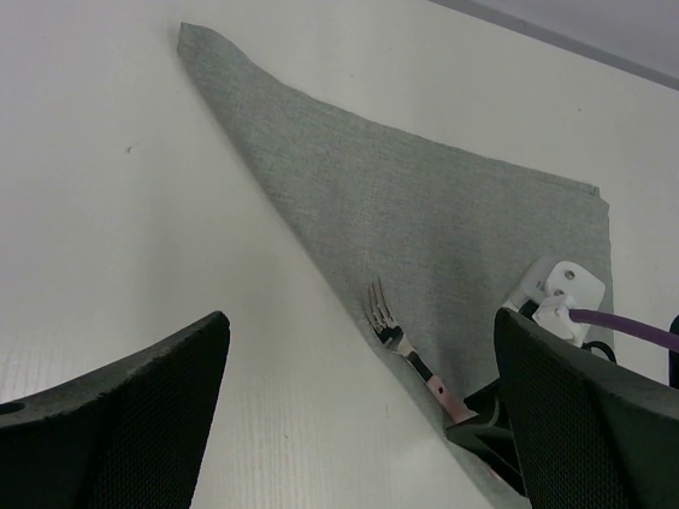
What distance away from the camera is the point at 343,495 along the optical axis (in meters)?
0.351

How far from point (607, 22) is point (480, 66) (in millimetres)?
217

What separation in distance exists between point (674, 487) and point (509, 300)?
0.694ft

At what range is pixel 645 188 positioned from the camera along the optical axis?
584 millimetres

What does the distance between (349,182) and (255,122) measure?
90 millimetres

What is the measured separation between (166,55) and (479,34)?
0.329 meters

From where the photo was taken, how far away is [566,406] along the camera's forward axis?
9.2cm

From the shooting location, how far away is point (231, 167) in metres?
0.362

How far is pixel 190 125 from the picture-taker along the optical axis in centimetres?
35.5

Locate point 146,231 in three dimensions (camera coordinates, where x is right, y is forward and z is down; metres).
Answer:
(-0.132, 0.328, -0.016)

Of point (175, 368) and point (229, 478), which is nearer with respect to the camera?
point (175, 368)

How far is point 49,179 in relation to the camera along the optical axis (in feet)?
1.019

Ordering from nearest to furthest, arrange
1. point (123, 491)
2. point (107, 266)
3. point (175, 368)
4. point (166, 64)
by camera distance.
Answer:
point (123, 491) → point (175, 368) → point (107, 266) → point (166, 64)

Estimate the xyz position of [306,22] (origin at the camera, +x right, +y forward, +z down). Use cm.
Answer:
(-2.9, 41.4, -20.3)

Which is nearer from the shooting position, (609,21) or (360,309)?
(360,309)

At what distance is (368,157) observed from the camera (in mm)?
413

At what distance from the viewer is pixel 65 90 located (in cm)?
32.4

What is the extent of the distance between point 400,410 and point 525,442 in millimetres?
280

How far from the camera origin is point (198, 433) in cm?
12.2

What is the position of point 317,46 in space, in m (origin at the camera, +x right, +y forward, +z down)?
(-0.019, 0.414, -0.182)

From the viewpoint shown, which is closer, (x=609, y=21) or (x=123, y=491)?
(x=123, y=491)

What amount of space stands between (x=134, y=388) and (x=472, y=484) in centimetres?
38.6

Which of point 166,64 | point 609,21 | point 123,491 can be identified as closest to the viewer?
point 123,491
